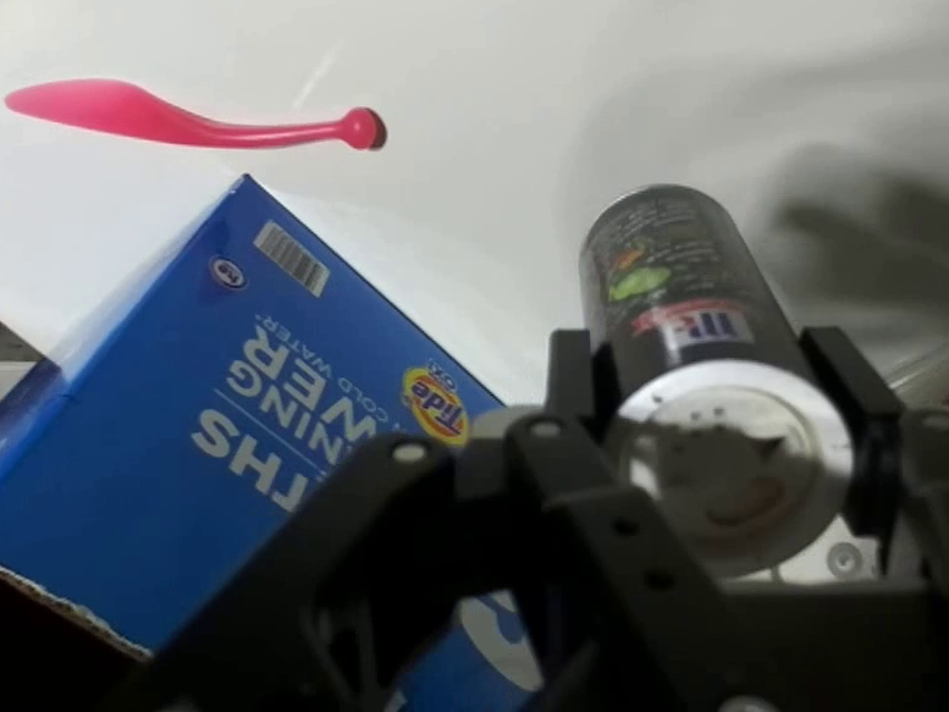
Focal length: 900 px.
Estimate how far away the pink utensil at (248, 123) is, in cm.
45.9
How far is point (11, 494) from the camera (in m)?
0.26
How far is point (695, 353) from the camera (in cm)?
14.2
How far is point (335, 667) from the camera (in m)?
0.09
